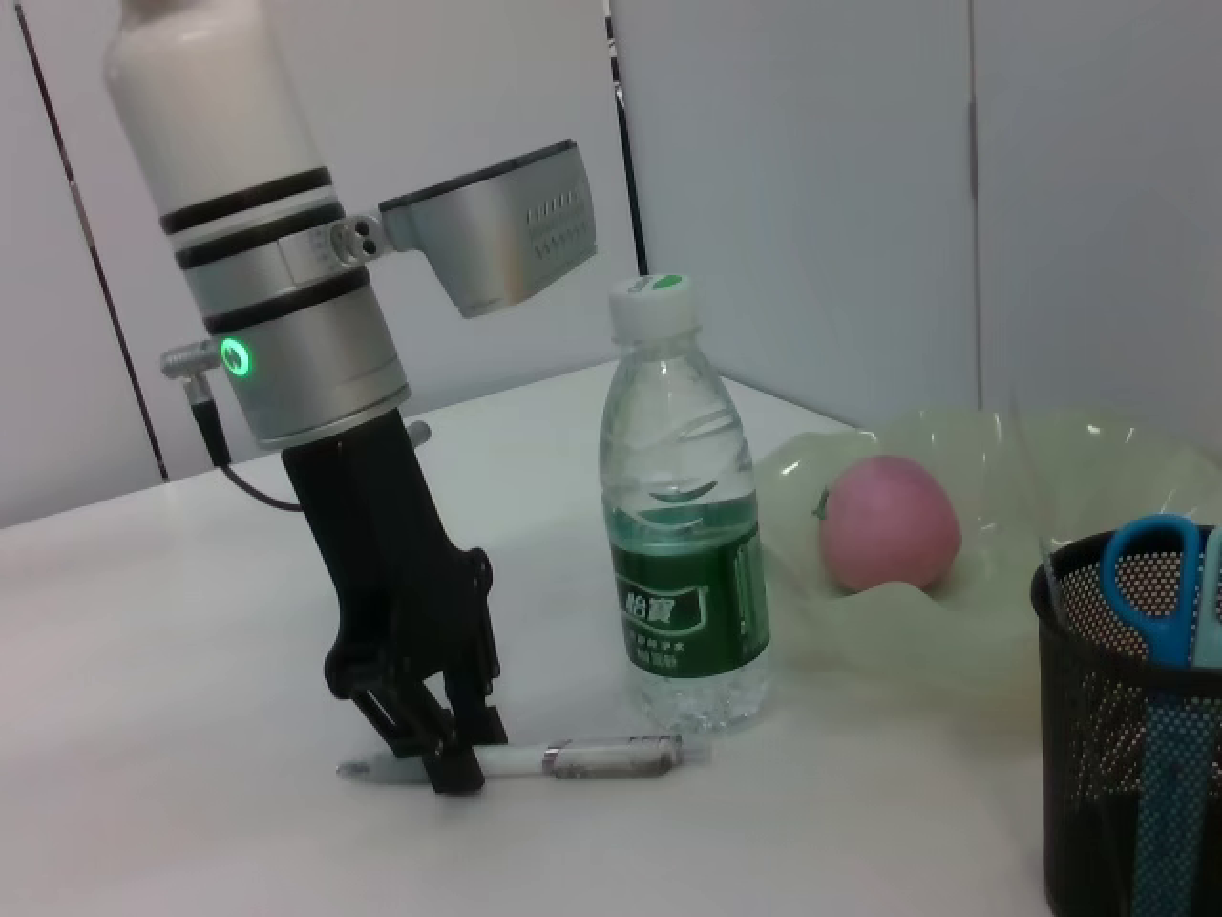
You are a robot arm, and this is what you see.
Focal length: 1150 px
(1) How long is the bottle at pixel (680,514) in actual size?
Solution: 18.5 centimetres.
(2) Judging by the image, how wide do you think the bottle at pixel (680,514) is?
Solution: It measures about 5.9 centimetres.
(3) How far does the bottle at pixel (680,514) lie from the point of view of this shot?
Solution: Roughly 43.4 centimetres from the viewpoint.
